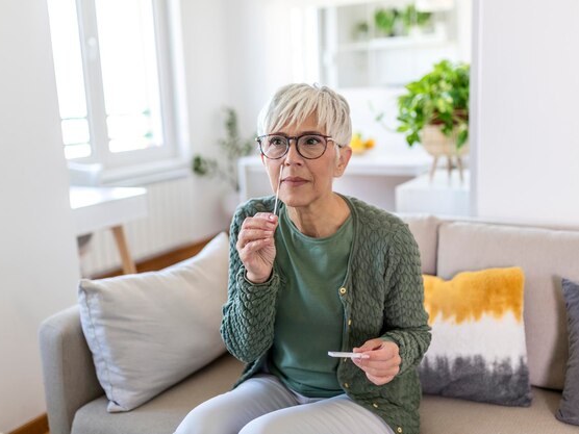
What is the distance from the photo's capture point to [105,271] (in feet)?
11.8

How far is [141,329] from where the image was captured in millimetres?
1586

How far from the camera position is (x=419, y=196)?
8.29 feet

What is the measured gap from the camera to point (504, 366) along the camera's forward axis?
152cm

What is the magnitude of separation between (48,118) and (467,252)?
4.65 feet

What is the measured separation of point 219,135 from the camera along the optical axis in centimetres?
450

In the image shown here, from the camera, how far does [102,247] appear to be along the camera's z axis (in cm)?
349

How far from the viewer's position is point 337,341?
134 centimetres

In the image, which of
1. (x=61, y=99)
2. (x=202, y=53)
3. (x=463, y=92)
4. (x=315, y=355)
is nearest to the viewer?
(x=315, y=355)

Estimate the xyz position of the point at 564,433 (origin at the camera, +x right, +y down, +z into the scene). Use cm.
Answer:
(61, 48, 138)

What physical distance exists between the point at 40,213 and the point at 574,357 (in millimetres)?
1660

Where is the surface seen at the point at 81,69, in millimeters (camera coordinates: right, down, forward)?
(-1163, -828, 3442)

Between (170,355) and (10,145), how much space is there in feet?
2.91

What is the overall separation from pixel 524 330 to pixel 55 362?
46.6 inches

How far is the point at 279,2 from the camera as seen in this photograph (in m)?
4.37

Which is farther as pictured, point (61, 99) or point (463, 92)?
point (61, 99)

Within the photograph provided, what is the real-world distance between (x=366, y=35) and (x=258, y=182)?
55.7 inches

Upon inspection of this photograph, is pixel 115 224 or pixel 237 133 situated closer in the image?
pixel 115 224

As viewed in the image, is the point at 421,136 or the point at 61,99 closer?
the point at 421,136

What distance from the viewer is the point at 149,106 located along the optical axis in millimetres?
4040

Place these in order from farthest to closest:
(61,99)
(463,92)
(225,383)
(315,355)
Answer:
1. (61,99)
2. (463,92)
3. (225,383)
4. (315,355)

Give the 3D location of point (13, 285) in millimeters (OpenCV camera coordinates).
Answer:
(-891, 221, 1978)

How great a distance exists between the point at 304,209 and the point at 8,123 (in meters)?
1.13
